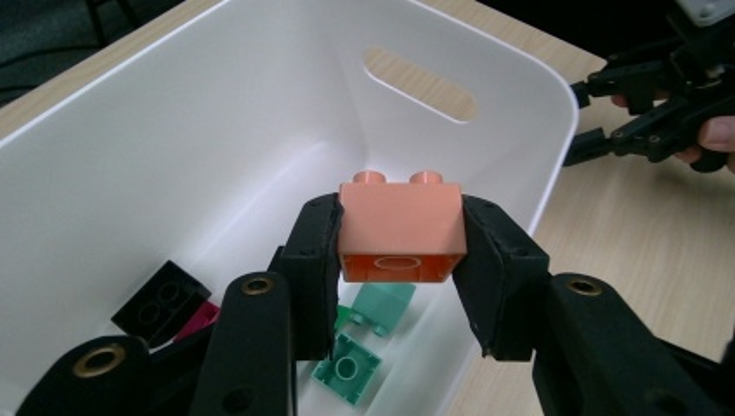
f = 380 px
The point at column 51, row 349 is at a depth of 205 mm.
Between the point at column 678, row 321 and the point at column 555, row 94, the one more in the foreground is the point at column 555, row 94.
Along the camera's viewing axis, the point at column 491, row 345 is 80 mm out.
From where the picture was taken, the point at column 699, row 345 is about 273 mm away.
